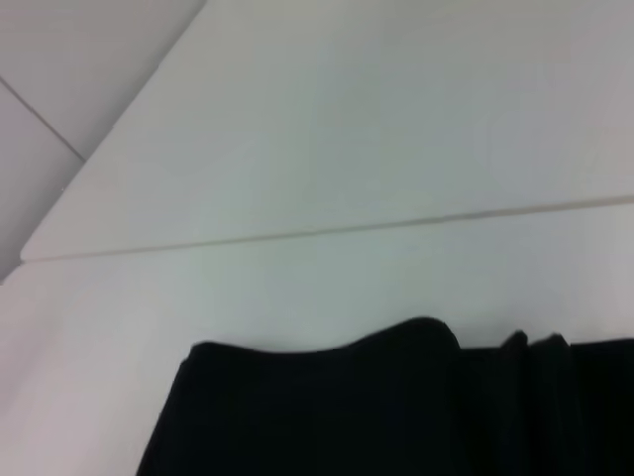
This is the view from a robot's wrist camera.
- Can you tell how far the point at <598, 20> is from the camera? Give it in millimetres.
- 424 millimetres.
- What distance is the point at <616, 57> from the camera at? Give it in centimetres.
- 39 centimetres.
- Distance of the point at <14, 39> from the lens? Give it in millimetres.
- 746 millimetres.
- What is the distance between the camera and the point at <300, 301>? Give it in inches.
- 16 inches.
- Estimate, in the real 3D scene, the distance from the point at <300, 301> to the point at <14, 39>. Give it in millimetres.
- 582 millimetres.
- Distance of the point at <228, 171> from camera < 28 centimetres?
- Nope.
